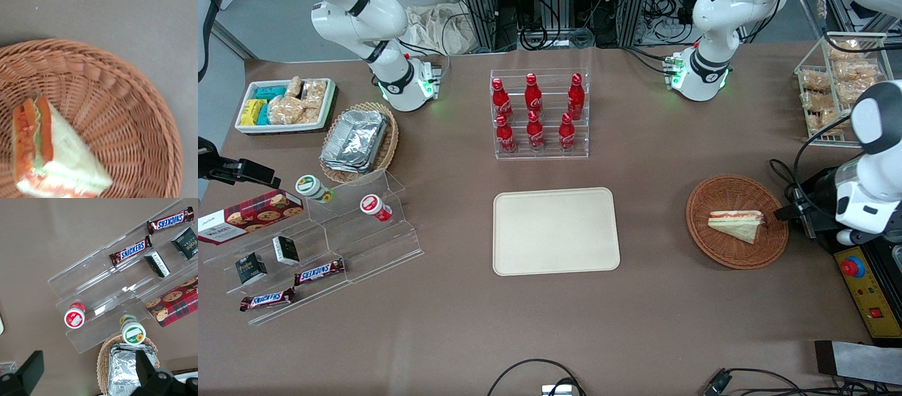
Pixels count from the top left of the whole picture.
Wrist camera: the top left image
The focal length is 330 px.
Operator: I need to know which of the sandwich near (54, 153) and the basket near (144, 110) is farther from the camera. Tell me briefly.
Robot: The basket, I'd say.
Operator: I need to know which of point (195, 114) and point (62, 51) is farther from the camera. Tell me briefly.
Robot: Point (195, 114), I'd say.
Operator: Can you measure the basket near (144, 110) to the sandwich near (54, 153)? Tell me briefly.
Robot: I get 5.0 in.
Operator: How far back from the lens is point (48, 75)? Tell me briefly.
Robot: Point (48, 75) sits about 15.5 in away.
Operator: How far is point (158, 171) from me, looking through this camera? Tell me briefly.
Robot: It's about 15.4 in away.
